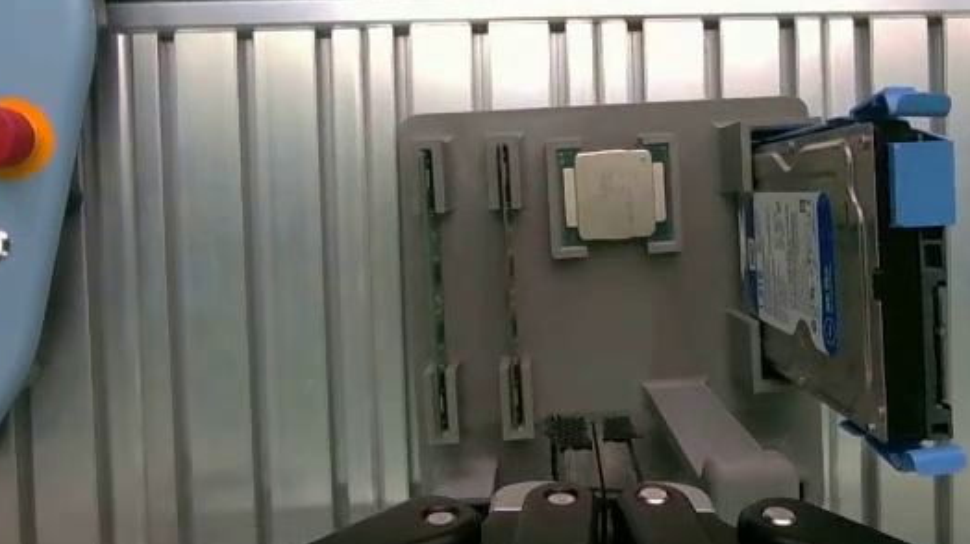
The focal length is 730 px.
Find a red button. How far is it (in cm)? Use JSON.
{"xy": [0, 132], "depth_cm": 31.4}
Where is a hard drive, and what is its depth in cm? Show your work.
Position in the image: (848, 211)
Opposite edges: (847, 121), (847, 420)
Size in the image = 420 - 121 = 299 px
Physical size ≈ 10.3 cm
Depth = focal length * physical size / size in the image = 730 * 10.3 / 299 = 25.1 cm
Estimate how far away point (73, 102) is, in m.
0.335
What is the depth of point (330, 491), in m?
0.374
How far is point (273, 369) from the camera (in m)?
0.372
